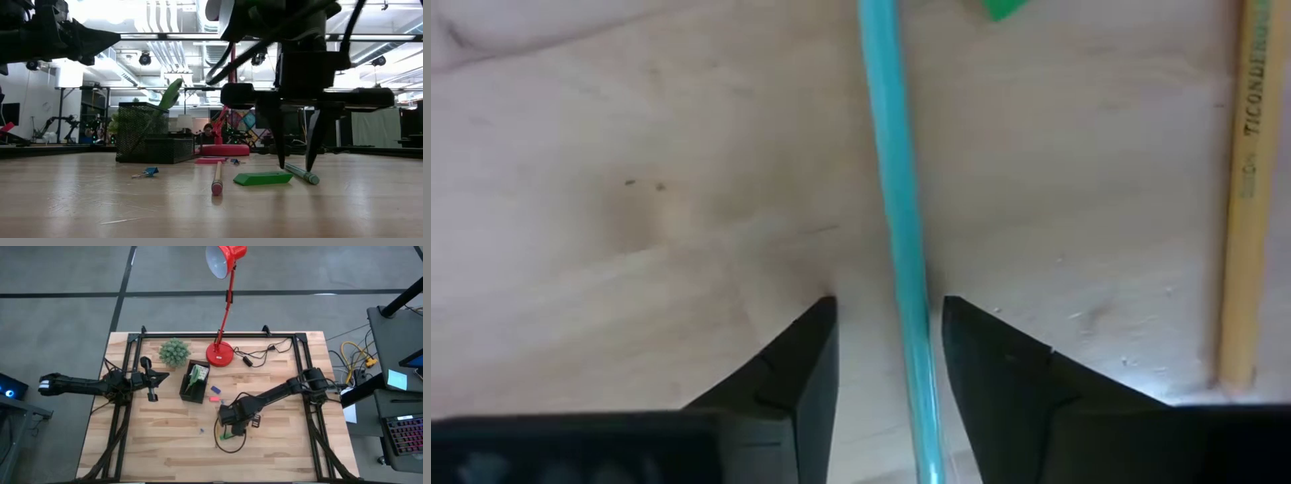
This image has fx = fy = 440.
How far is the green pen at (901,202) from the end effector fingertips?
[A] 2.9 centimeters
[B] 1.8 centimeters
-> [A]
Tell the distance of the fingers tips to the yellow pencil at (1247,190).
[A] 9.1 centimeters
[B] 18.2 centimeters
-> [A]
